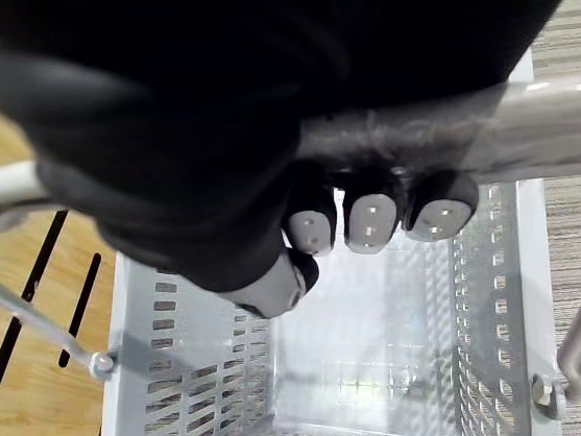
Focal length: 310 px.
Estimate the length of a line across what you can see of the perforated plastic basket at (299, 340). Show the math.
True size ≈ 25.7 cm
Edges: (111, 340), (553, 340)
Size in pixels = 553 − 111 = 442 px
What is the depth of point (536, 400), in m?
0.137
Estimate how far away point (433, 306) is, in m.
0.351
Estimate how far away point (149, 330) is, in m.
0.236
